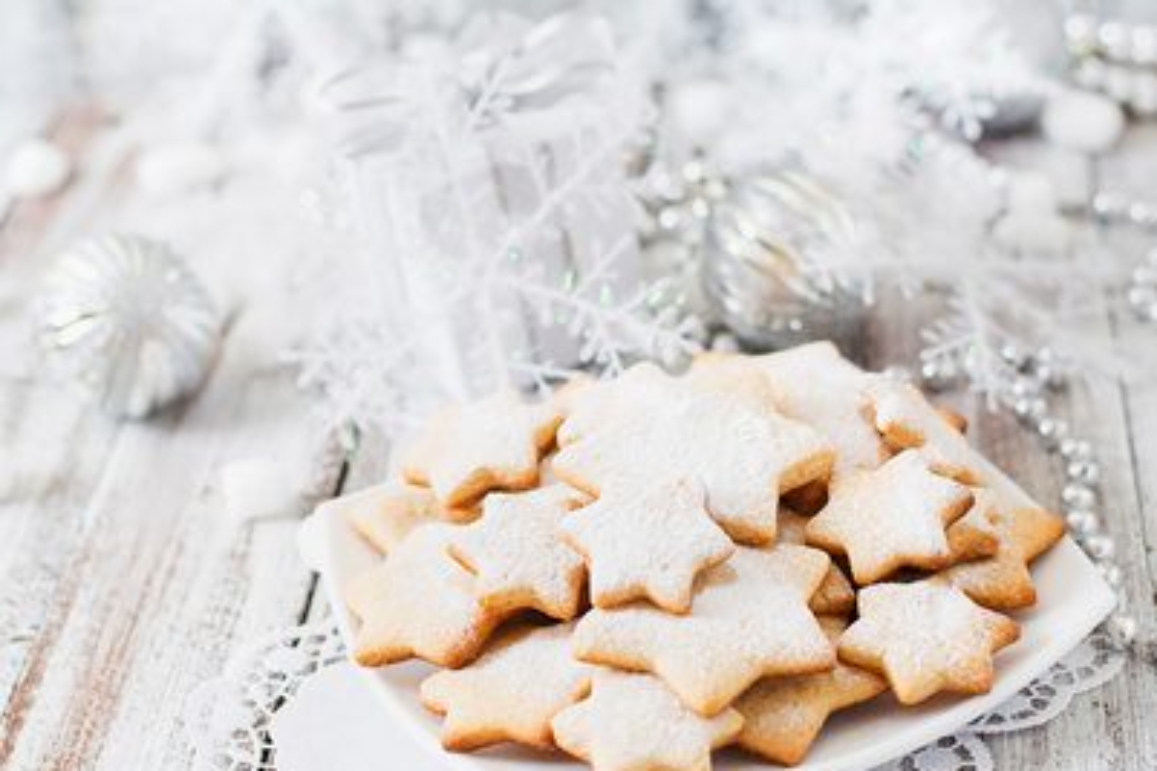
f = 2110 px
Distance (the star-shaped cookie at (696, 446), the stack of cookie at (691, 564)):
2.0 inches.
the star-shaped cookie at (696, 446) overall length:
3.0 inches.
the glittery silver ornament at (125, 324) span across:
2.7 inches.
